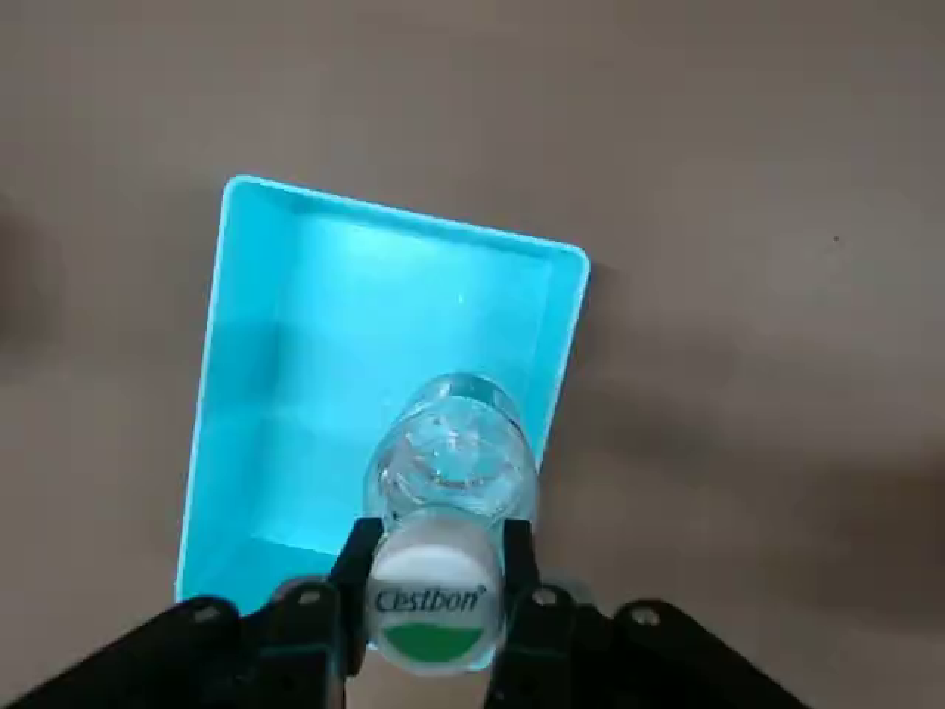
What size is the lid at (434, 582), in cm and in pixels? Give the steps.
Real size ≈ 3.5 cm
Endpoints: (434, 513), (434, 674)
Size in pixels = 674 - 513 = 161 px
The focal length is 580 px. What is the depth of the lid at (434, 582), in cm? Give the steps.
Distance from the camera = focal length × real size / size in pixels = 580 × 3.5 / 161 = 12.6 cm
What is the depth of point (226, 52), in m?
0.444
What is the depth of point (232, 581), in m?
0.462
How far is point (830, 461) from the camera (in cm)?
50.1
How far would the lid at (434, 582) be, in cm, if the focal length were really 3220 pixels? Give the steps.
Distance from the camera = focal length × real size / size in pixels = 3220 × 3.5 / 161 = 70.0 cm
